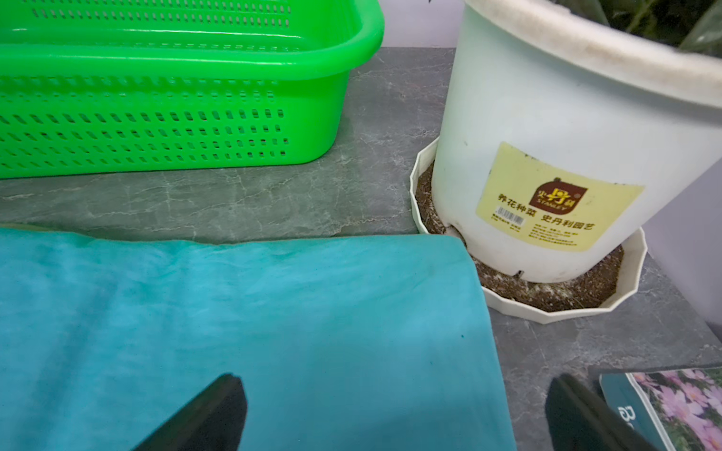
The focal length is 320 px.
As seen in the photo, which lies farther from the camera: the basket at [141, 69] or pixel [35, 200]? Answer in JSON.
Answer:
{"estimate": "pixel [35, 200]"}
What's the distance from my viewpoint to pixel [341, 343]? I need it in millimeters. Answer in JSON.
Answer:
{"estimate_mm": 163}
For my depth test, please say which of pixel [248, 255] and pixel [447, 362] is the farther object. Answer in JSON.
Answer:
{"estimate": "pixel [248, 255]"}
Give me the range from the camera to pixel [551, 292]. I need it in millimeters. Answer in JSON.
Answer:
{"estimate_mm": 193}
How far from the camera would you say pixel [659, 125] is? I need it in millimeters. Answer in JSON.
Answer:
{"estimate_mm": 103}
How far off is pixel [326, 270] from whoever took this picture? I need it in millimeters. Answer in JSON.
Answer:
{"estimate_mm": 182}
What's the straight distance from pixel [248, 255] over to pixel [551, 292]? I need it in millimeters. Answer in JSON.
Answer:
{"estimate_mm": 184}
